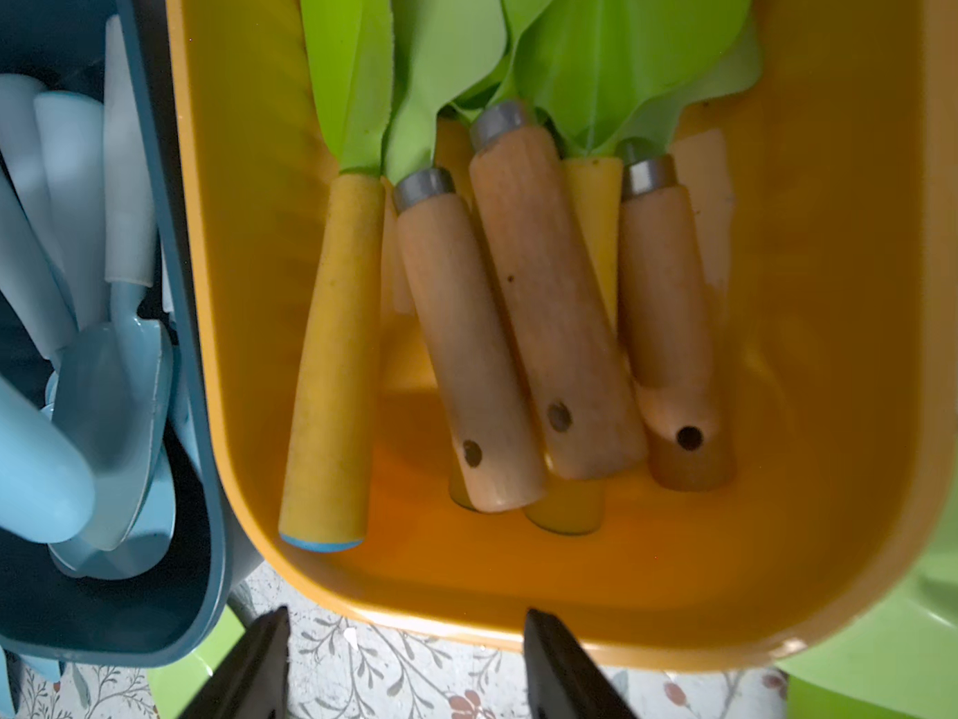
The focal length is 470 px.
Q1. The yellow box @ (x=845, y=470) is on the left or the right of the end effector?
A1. right

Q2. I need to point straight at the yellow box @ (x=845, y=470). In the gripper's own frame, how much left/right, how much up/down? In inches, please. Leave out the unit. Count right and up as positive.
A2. [3.5, 1.1]

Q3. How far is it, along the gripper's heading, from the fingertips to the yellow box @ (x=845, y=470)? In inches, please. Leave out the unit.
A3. 0.6

